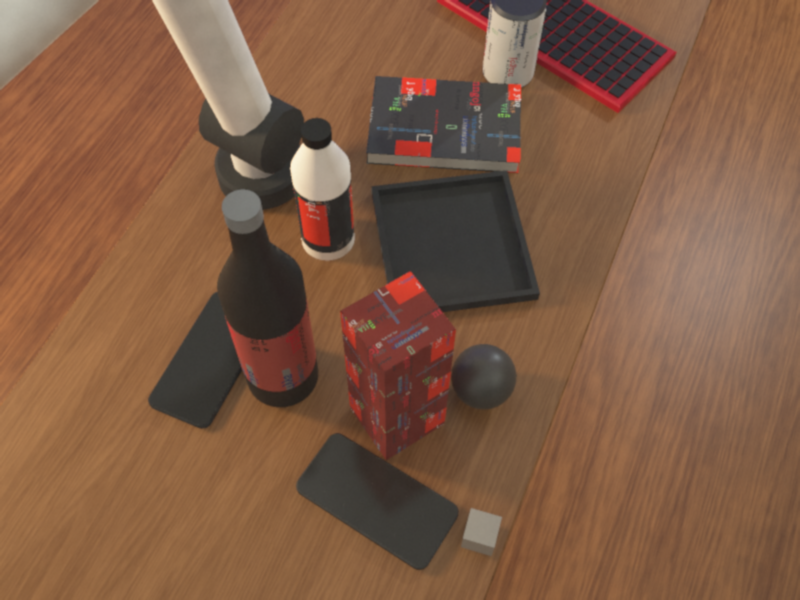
the phone located at x=378, y=500 real-world length:
15.0 cm
width of the phone located at x=378, y=500:
7.3 cm
